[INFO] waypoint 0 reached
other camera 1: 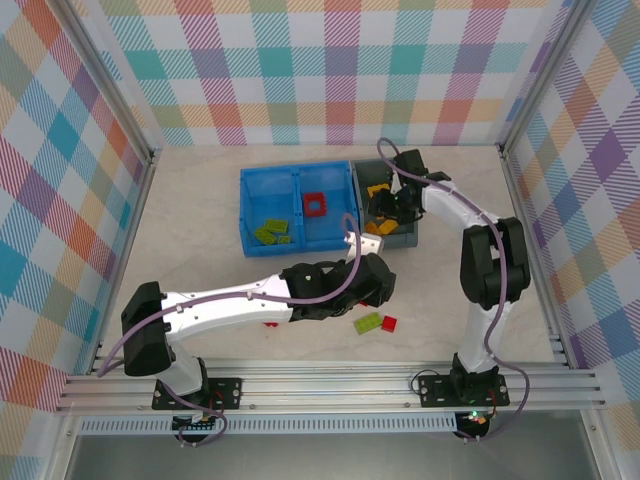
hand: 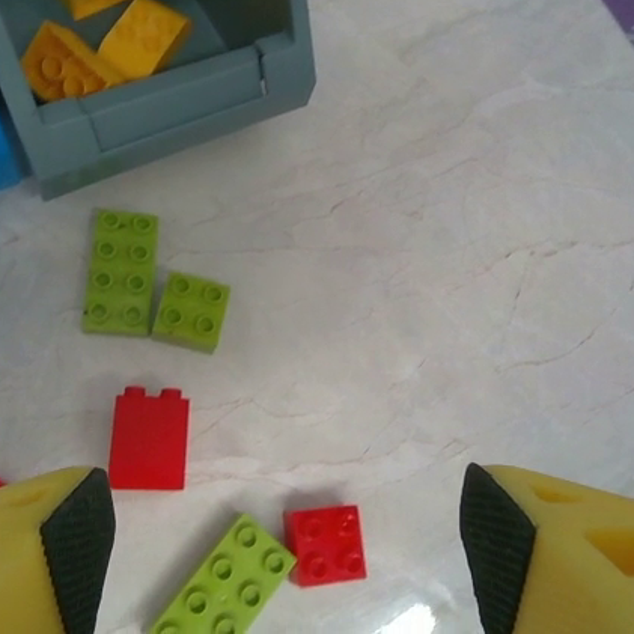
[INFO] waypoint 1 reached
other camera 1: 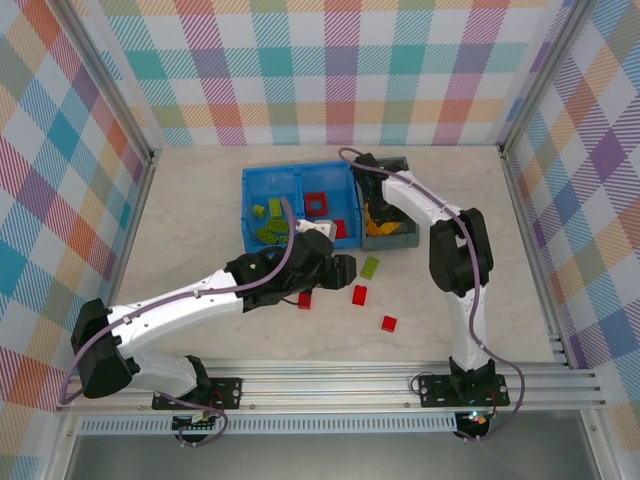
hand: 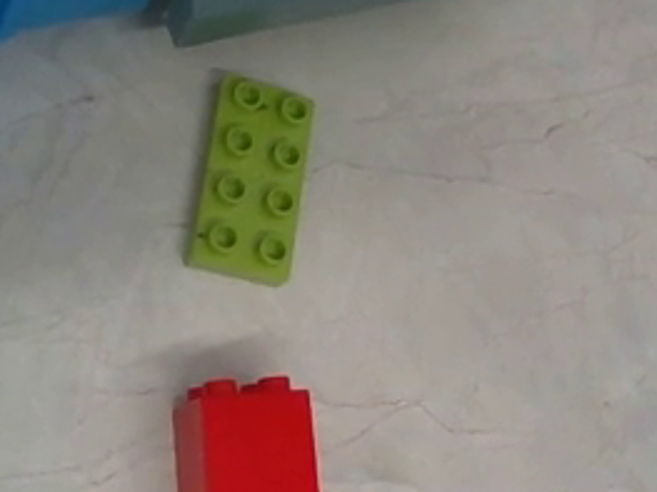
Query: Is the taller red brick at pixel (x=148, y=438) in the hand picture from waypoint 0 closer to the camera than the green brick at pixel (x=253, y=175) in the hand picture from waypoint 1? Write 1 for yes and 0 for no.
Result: 1
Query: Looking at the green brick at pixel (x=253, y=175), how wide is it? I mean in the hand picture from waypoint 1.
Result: 3.2 cm
